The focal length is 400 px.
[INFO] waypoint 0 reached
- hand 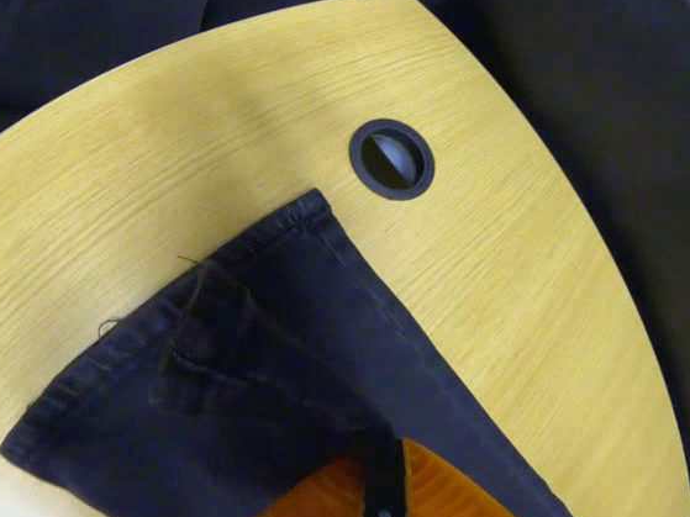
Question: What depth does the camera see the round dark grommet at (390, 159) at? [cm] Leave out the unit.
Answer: 21.9

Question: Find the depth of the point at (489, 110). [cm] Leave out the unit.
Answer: 26.8

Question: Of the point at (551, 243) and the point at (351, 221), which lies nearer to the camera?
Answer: point at (351, 221)

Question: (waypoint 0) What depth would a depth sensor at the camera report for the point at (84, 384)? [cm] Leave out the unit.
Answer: 12.4

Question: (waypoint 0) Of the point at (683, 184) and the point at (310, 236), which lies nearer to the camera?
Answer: point at (310, 236)

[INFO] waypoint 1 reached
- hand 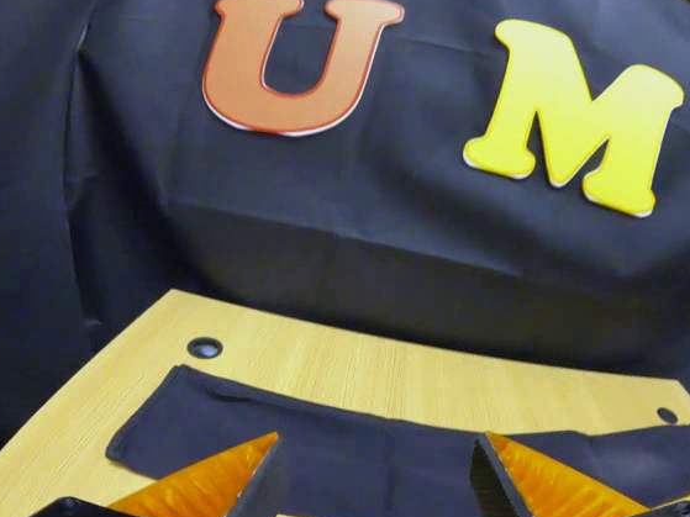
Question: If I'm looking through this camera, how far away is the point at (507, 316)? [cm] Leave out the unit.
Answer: 65.4

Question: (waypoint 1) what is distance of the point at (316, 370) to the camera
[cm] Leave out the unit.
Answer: 55.4

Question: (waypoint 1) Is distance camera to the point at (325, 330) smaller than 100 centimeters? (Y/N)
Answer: Y

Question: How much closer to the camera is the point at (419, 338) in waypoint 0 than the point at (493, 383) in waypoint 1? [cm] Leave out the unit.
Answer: 39.5

